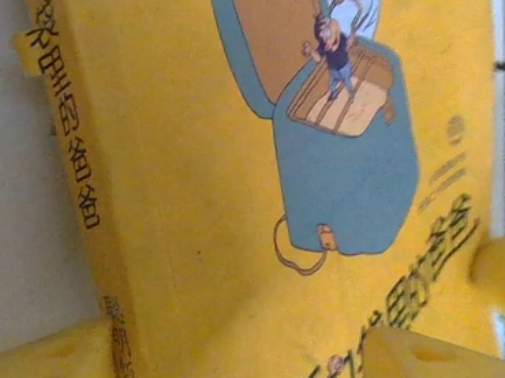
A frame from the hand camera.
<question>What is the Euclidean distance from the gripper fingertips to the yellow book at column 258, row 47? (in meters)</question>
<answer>Roughly 0.057 meters.</answer>
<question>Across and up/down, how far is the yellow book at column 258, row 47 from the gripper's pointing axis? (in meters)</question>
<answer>0.003 meters right; 0.044 meters up.</answer>
